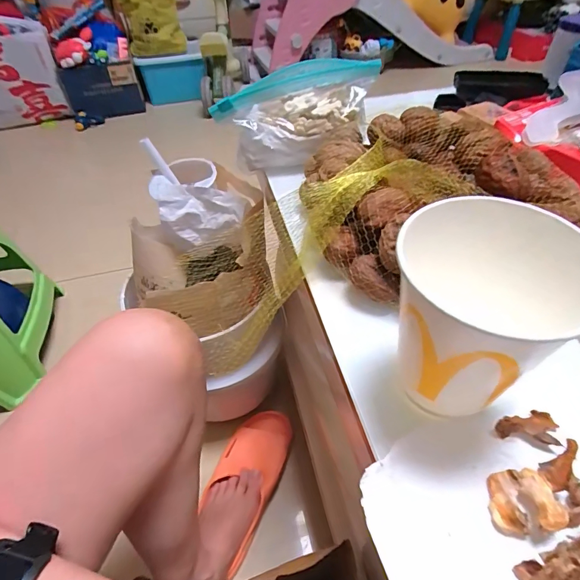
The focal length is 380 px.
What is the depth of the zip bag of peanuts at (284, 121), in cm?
39.5
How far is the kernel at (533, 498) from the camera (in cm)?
17.8
